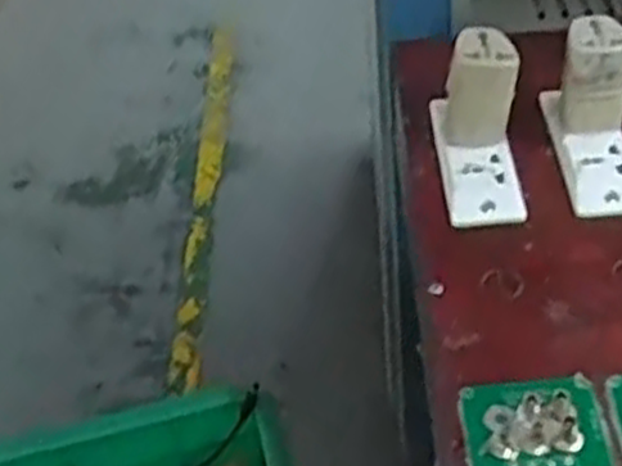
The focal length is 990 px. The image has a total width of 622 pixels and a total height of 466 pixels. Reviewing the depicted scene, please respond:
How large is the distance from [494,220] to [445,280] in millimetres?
62

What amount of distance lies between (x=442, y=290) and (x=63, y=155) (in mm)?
1429

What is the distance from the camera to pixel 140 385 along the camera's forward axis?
59.45 inches

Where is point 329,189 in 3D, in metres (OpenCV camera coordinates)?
(0.031, -0.073, 1.650)

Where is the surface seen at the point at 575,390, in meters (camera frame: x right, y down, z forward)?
(0.131, 0.078, 0.480)

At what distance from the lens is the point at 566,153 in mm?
617

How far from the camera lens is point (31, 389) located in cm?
151.0

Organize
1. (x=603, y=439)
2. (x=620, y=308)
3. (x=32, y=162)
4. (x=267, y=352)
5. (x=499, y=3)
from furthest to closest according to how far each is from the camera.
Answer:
(x=32, y=162) > (x=267, y=352) > (x=499, y=3) > (x=620, y=308) > (x=603, y=439)

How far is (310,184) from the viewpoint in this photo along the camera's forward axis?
1720mm

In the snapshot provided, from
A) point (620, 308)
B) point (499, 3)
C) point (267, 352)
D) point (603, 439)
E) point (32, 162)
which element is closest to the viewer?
point (603, 439)

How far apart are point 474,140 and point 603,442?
226mm

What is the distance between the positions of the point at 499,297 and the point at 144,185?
4.652 feet

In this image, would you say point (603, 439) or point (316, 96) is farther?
point (316, 96)

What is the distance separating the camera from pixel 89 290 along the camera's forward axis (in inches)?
62.63

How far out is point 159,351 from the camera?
1.540 metres

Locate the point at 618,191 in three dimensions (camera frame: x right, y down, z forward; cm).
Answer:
(18.4, -2.5, 57.9)

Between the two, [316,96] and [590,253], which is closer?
[590,253]

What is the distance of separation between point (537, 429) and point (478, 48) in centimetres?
24.2

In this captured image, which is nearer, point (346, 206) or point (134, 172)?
point (346, 206)

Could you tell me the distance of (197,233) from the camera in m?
1.673

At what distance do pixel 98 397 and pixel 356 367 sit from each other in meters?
0.390

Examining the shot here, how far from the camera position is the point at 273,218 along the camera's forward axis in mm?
1757

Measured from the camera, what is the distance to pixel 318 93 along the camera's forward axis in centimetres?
187.1
